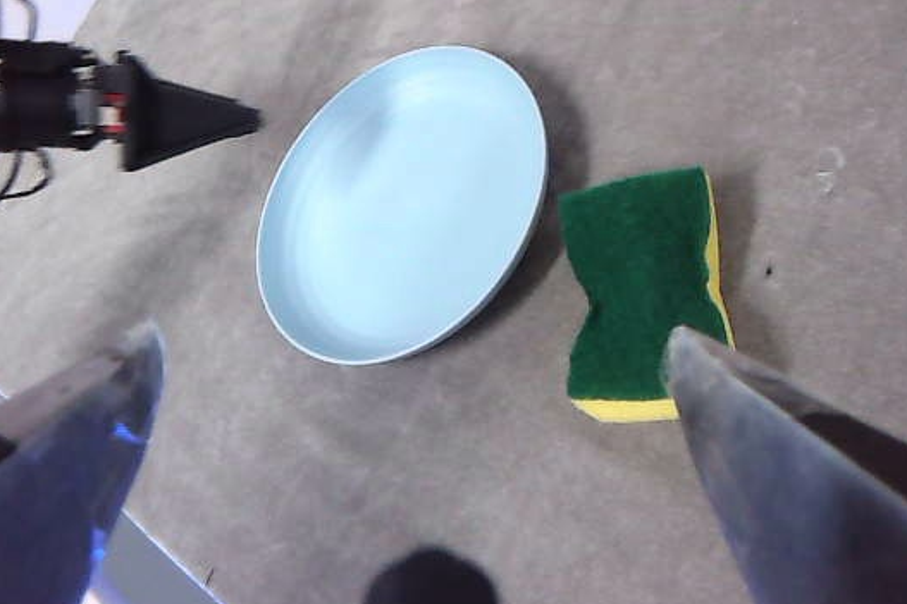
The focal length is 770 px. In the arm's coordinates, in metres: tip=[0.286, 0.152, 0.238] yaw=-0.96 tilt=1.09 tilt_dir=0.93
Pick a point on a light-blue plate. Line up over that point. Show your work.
Light-blue plate: at (400, 212)
Going straight down, the gripper lands at: (721, 579)
Gap right in the picture ≈ -0.136 m
Gap up in the picture ≈ 0.206 m
Picture right, in the arm's axes = (cos(yaw), sin(yaw)) = (cos(-0.96), sin(-0.96)) = (0.574, -0.819)
Picture up, in the arm's axes = (-sin(yaw), cos(yaw)) = (0.819, 0.574)
Move = gap right × picture right + gap up × picture up = -0.136 × (0.574, -0.819) + 0.206 × (0.819, 0.574) = (0.091, 0.230) m
Goal = tip + move = (0.286, 0.152) + (0.091, 0.230) = (0.377, 0.382) m
Length of the move = √(0.091² + 0.230²) = 0.247 m
Lined up before moving (within 0.02 m)? 0.247 ≥ 0.02, so no
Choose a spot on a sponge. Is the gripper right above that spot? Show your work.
Sponge: at (641, 241)
Going straight down, the gripper lands at: (721, 579)
Gap right in the picture ≈ 0.004 m
Gap up in the picture ≈ 0.124 m
Picture right, in the arm's axes = (cos(yaw), sin(yaw)) = (cos(-0.96), sin(-0.96)) = (0.574, -0.819)
Picture up, in the arm's axes = (-sin(yaw), cos(yaw)) = (0.819, 0.574)
Move = gap right × picture right + gap up × picture up = 0.004 × (0.574, -0.819) + 0.124 × (0.819, 0.574) = (0.104, 0.068) m
Goal = tip + move = (0.286, 0.152) + (0.104, 0.068) = (0.390, 0.220) m
Length of the move = √(0.104² + 0.068²) = 0.124 m
Lined up (within 0.02 m)? 0.124 ≥ 0.02, so no
